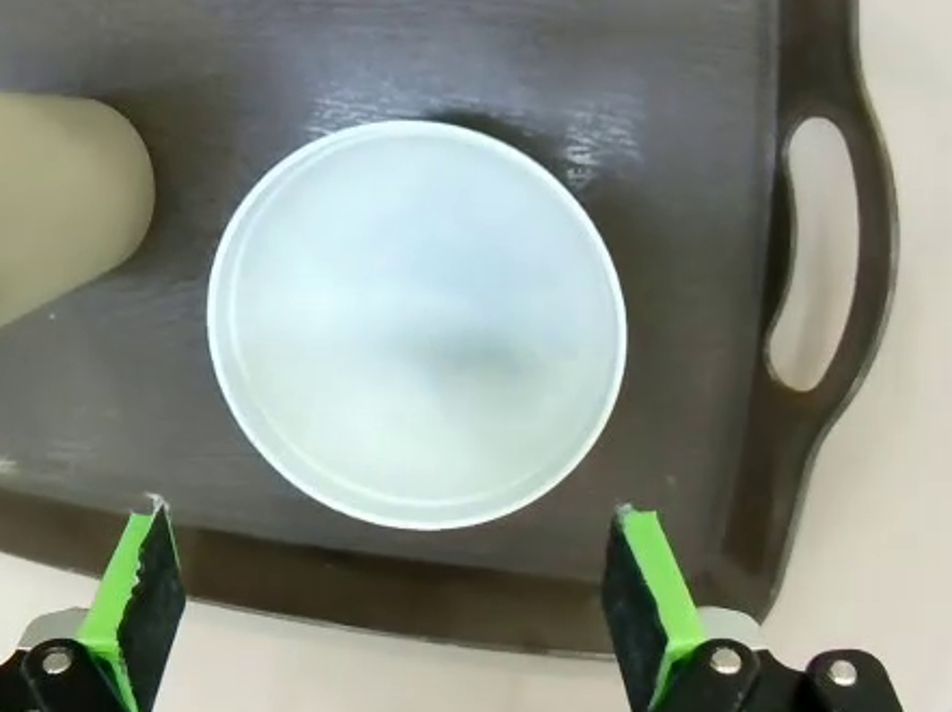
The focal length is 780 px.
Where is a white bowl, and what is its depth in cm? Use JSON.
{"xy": [415, 324], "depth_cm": 25.6}
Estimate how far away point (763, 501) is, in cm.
23.7
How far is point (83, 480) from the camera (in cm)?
31.5
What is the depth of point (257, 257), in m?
0.23
